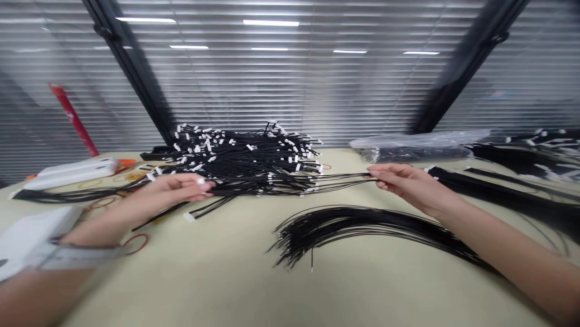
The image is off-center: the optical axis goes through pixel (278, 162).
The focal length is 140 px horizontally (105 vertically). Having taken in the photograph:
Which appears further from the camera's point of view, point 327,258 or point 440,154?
point 440,154

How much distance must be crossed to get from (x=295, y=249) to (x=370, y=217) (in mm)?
163

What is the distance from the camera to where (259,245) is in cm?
22.1

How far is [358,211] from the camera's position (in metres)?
0.283

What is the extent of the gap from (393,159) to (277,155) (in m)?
0.374

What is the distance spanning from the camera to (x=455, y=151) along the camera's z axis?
18.00 inches

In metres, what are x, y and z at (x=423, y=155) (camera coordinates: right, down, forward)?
(0.454, -0.028, 0.445)

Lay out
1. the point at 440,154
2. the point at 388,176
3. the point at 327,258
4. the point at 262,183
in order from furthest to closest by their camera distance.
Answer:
the point at 440,154 > the point at 262,183 > the point at 388,176 > the point at 327,258

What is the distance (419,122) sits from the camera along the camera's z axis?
0.578 metres

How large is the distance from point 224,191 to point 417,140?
2.030 feet

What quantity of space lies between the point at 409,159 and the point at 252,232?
0.536 metres

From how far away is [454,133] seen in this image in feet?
1.418

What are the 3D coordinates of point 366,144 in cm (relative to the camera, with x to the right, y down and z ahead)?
(30.1, -8.2, 48.6)

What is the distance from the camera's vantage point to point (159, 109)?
51.3 cm

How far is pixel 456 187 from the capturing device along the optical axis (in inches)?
14.11

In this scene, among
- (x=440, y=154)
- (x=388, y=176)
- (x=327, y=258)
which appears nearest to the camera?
(x=327, y=258)

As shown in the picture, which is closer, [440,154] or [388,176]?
[388,176]

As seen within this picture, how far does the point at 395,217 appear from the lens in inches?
10.63

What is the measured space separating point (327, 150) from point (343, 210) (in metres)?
0.349

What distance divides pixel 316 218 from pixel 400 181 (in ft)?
0.526

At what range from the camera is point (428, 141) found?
456 mm

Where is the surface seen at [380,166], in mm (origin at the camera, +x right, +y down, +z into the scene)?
(188, 9, 263)

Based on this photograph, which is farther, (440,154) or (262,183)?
(440,154)
